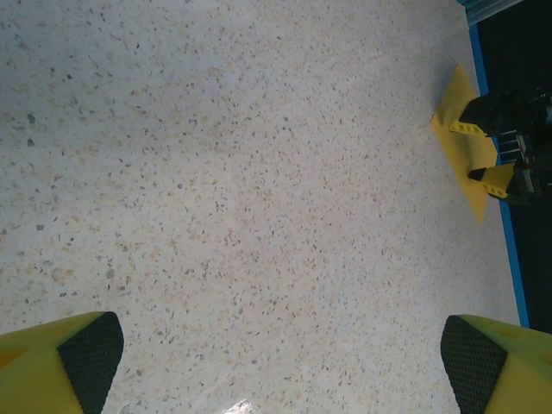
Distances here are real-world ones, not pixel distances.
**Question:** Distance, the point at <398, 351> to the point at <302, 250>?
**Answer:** 6.5 in

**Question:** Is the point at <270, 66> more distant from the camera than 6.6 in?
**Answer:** yes

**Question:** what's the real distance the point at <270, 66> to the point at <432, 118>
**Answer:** 11.3 in

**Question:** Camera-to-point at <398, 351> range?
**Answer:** 13.1 in

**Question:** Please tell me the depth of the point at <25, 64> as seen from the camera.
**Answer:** 6.3 in

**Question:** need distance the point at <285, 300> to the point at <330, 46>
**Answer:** 9.5 in

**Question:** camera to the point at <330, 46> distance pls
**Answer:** 12.7 in

